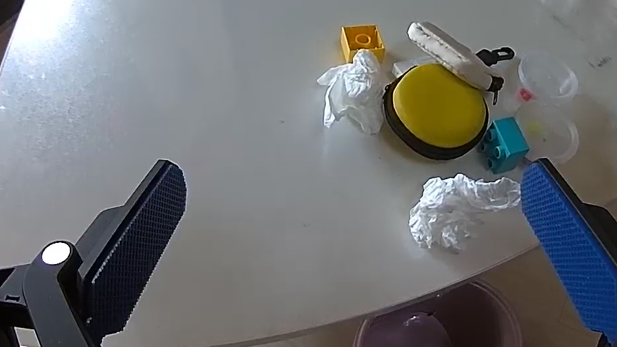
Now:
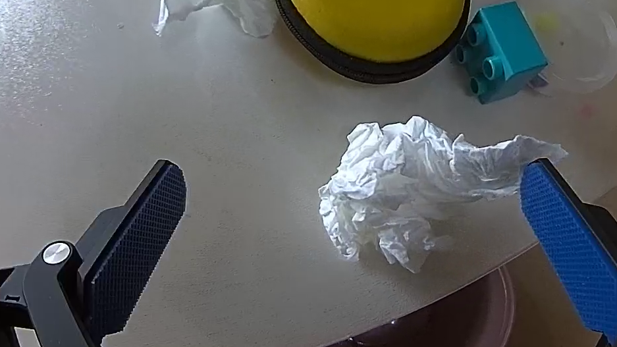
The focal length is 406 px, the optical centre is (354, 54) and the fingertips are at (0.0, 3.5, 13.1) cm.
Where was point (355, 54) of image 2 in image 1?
[429, 143]
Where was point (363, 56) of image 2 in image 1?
[433, 144]
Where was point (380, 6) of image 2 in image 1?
[442, 119]
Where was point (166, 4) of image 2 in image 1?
[329, 113]
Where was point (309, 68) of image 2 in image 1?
[400, 152]
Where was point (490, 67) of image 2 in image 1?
[498, 151]
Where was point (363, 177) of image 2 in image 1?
[436, 197]
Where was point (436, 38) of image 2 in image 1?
[470, 136]
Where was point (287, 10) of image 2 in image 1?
[392, 119]
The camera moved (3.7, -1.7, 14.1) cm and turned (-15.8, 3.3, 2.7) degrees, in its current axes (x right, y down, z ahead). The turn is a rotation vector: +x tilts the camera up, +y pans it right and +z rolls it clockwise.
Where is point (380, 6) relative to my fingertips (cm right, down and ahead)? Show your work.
Match in image 1: (442, 119)
Lens distortion: small
Corrected for the turn = (442, 119) rotated by (15.8, -3.3, -2.7) degrees = (418, 3)
Disparity in x = 418 − 380 = 38 px
Pixels from centre = 418 − 354 = 64 px
Depth = (focal length × move right − pixels from centre × move ahead) ÷ disparity = (406 × 3.7 − 64 × 14.1) ÷ 38 = (1502.2 − 902.4) ÷ 38 = 599.8 ÷ 38 = 15.8 cm
Right of the camera = (x − centre x) × depth ÷ focal length = (380 − 354) × 15.8 ÷ 406 = 1.0 cm
Down from the camera = (y − centre y) × depth ÷ focal length = (6 − 54) × 15.8 ÷ 406 = -1.9 cm
From the fingertips = (right, down, depth) − fingertips = (1.0, -1.9, 15.8) − (0.0, 3.5, 13.1) = (1.0, -5.4, 2.7) cm
Between the fingers? no
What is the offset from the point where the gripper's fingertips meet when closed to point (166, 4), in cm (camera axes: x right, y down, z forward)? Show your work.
Match in image 1: (329, 113)
Lens distortion: too large to triangulate
Depth by eye ≈ 14.2 cm
Right of the camera ≈ -7.2 cm
Down from the camera ≈ -1.9 cm
From the fingertips = (right, down, depth) − fingertips = (-7.2, -1.9, 14.2) − (0.0, 3.5, 13.1) = (-7.2, -5.4, 1.1) cm
Between the fingers? no
